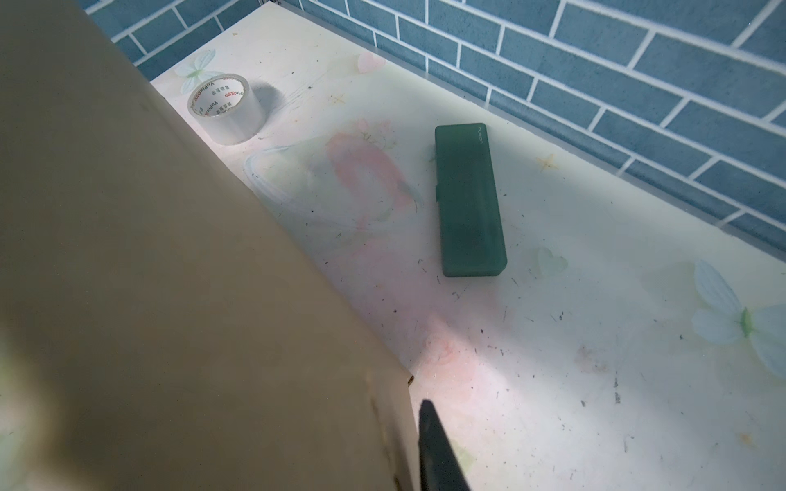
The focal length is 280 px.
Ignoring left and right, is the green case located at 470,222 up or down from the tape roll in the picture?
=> Down.
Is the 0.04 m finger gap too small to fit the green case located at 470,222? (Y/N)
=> Y.
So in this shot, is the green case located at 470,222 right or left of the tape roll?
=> Right.
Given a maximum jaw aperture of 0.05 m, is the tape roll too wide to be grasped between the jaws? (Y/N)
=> Y.
